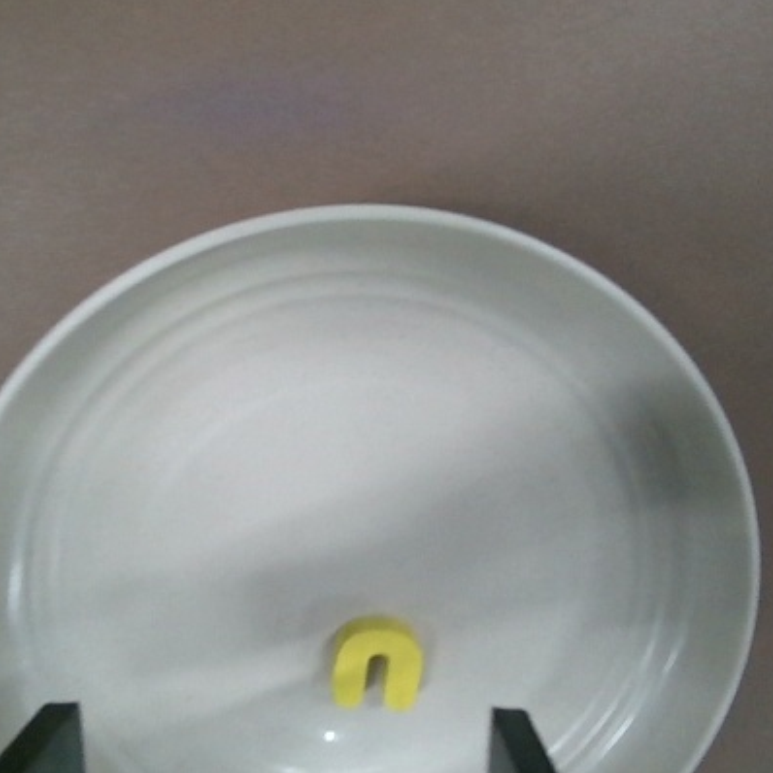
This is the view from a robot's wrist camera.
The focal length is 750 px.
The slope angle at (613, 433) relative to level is 29°.
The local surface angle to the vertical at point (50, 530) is 66°.
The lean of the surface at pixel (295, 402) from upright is 86°.
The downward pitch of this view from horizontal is 78°.
